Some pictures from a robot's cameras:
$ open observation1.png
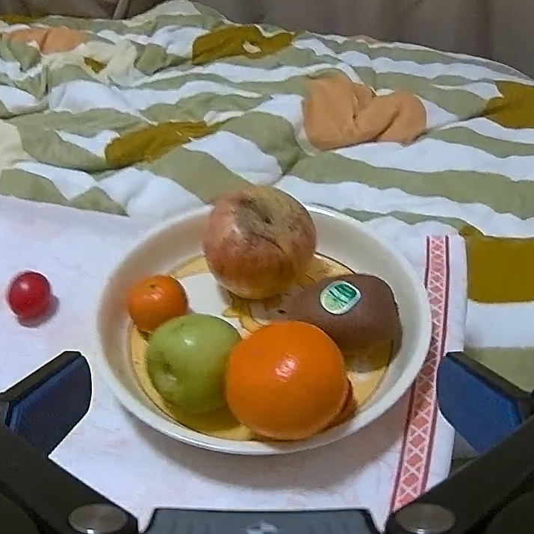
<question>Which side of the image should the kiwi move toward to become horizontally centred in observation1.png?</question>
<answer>Left.</answer>
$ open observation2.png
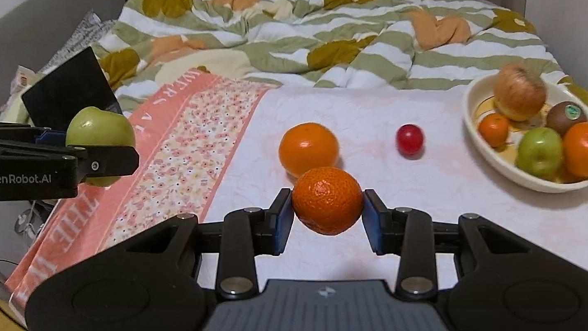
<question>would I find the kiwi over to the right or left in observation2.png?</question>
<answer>Right.</answer>
